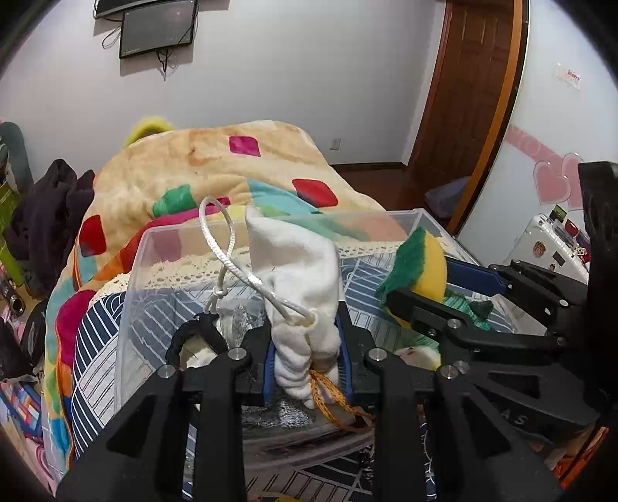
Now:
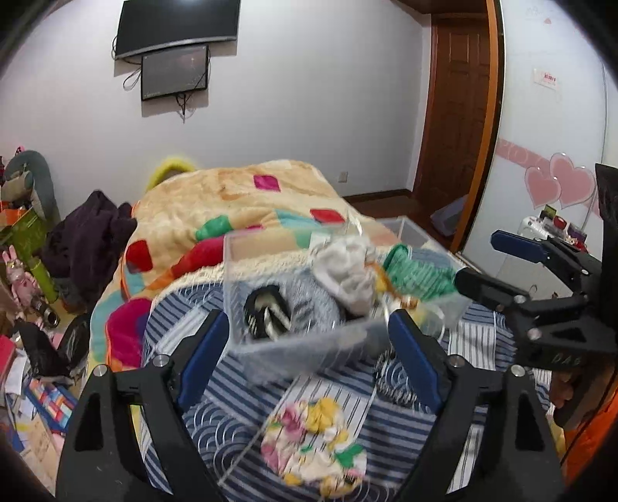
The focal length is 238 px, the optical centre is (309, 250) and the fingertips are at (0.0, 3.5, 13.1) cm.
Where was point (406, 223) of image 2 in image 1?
[423, 215]
